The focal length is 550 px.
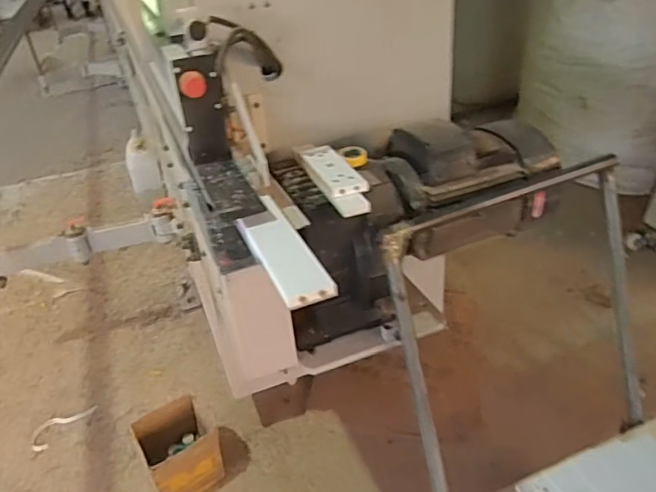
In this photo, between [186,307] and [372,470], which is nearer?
[372,470]

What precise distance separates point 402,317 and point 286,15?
78.7cm

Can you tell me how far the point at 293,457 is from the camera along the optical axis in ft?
5.282

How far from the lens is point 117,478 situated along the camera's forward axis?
161.2 centimetres

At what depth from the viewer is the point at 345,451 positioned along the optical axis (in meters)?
1.594

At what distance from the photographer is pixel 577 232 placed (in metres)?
2.252

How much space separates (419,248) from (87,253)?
124.4 cm

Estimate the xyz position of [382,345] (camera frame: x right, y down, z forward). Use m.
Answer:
(0.115, 0.208, 1.173)

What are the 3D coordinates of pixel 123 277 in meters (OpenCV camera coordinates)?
(-0.918, 0.141, 2.440)

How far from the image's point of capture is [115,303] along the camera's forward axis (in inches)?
91.07

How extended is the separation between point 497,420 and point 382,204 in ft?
3.270

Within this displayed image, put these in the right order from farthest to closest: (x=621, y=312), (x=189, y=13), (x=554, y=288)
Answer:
(x=554, y=288) > (x=621, y=312) > (x=189, y=13)

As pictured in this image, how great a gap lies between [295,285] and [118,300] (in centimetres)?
178.0

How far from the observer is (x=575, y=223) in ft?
7.325

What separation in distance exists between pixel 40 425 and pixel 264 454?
778mm

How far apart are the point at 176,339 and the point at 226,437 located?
0.582m

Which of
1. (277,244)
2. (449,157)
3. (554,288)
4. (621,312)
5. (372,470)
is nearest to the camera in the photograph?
(277,244)

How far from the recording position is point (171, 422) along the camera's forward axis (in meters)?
1.603

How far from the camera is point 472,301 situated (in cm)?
211.9

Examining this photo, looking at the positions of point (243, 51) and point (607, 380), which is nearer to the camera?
point (243, 51)

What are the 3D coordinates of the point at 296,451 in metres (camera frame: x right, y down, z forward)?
(-0.092, 0.595, 1.622)

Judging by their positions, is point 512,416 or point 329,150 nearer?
point 329,150

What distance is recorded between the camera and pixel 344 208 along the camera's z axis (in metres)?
0.970
